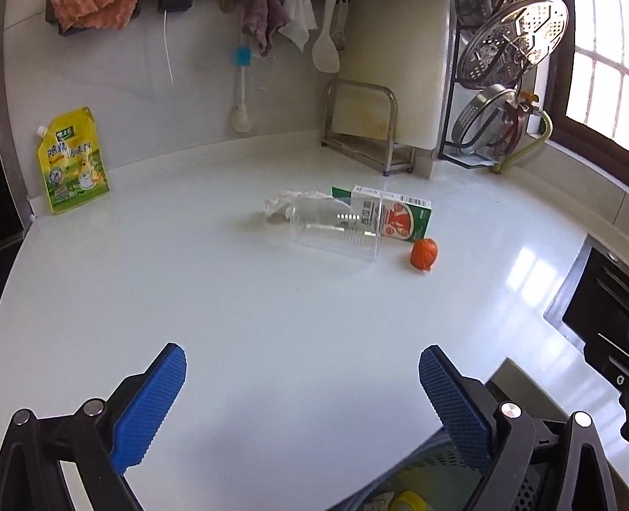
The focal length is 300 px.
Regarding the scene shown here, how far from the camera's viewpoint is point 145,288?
26.4cm

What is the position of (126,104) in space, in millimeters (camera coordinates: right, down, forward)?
(-340, -282, 408)

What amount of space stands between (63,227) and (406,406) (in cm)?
53.2

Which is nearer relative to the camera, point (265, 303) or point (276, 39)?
point (265, 303)

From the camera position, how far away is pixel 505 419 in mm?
60

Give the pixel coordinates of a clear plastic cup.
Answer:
(337, 234)

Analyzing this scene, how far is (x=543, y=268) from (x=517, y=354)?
7.73 inches

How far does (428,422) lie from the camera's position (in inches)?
6.86

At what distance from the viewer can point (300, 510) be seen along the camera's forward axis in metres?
0.124

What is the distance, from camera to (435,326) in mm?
250

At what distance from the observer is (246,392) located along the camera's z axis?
18.9 centimetres

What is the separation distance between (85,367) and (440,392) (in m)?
0.258

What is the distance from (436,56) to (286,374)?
1.666 ft

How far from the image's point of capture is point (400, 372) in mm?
209

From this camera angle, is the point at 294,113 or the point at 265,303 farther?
the point at 294,113

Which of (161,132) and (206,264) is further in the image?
(161,132)

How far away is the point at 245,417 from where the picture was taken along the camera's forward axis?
173 mm

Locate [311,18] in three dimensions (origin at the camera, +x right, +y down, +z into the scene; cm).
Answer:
(0.0, -45.7, 43.4)
